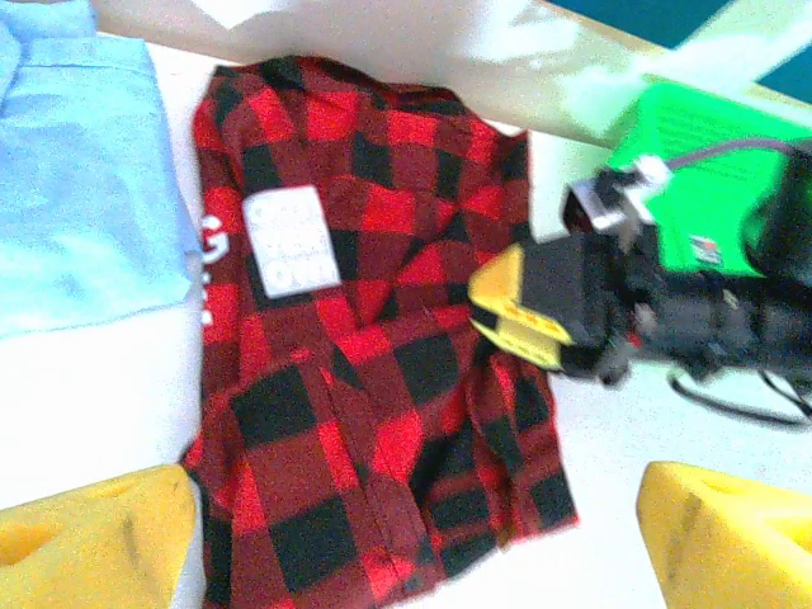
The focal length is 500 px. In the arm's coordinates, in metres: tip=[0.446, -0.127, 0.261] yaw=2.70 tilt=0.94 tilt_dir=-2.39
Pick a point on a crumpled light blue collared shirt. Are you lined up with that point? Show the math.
Crumpled light blue collared shirt: pixel (76, 190)
Where the gripper would land if lowered straight down: (249, 504)
Gap right in the image ≈ -0.112 m
Gap up in the image ≈ 0.164 m
Image right, in the arm's axes = (cos(yaw), sin(yaw)) = (cos(2.70), sin(2.70)) = (-0.904, 0.427)
Image up, in the arm's axes = (-sin(yaw), cos(yaw)) = (-0.427, -0.904)
Move = gap right * image right + gap up * image up = -0.112 * (-0.904, 0.427) + 0.164 * (-0.427, -0.904) = (0.031, -0.196) m
New position = tip + move = (0.446, -0.127) + (0.031, -0.196) = (0.477, -0.323) m
Length of the move = sqrt(0.031^2 + (-0.196)^2) = 0.198 m
Lined up (within 0.02 m)? 0.198 >= 0.02, so no
